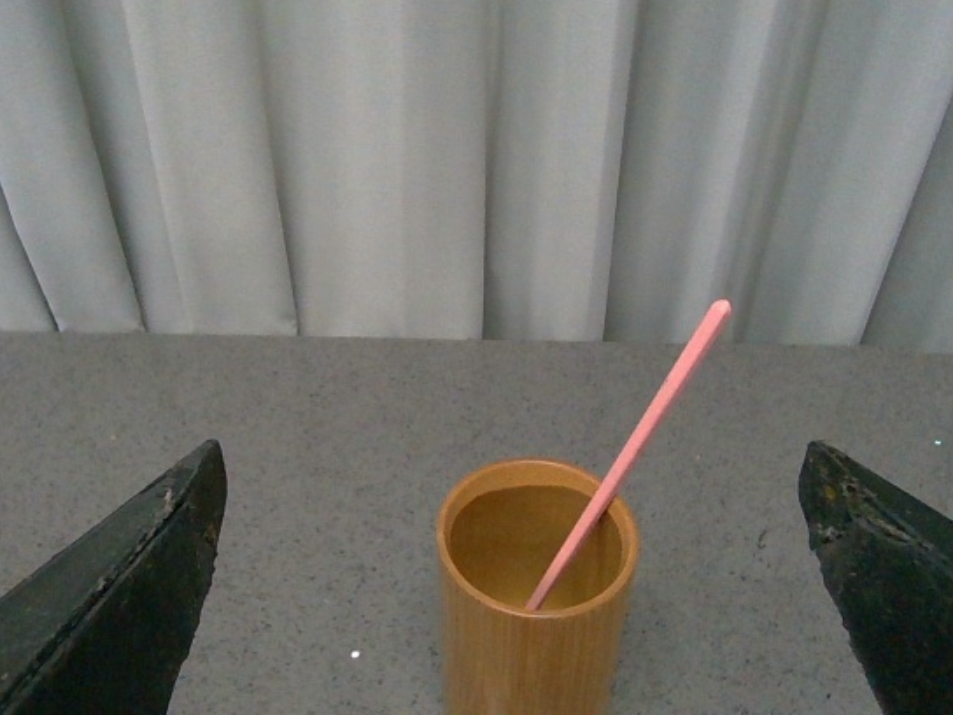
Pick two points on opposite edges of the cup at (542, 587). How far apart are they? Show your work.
True span ≈ 7.2 cm
Edges: (442, 587), (629, 587)
Span in pixels = 629 − 442 = 187 px
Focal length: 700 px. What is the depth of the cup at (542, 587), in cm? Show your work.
Distance from the camera = focal length × true span ÷ span in pixels = 700 × 7.2 ÷ 187 = 27.0 cm
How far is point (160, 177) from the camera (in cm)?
54.8
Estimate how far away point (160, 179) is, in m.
0.549
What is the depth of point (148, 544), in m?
0.077
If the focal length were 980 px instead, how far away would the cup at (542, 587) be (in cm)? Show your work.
Distance from the camera = focal length × true span ÷ span in pixels = 980 × 7.2 ÷ 187 = 37.7 cm
